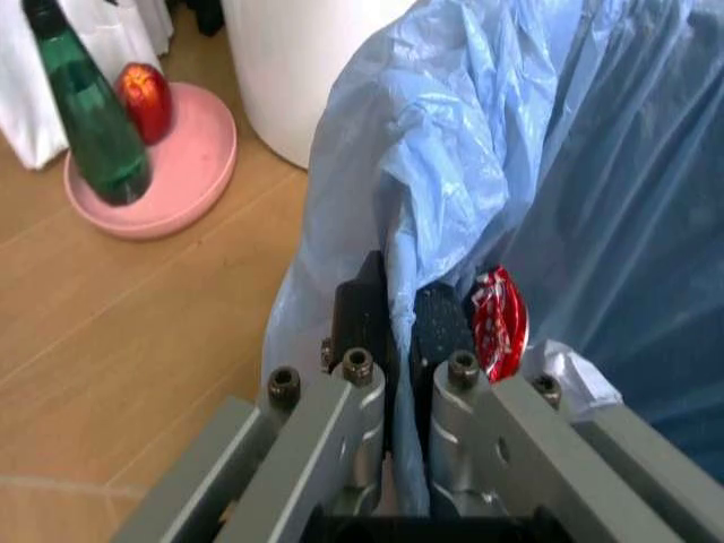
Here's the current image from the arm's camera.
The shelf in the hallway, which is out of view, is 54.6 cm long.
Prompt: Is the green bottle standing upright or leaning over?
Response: Leaning over

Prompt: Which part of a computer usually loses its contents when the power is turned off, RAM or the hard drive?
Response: RAM

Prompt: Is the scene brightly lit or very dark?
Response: It is brightly lit.

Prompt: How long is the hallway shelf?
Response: 54.6 cm

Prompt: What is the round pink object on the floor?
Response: A plate or shallow dish

Prompt: What's the depth to the crinkly light-blue bag located at (475, 147), in centimetres?
Response: ~12.7 centimeters

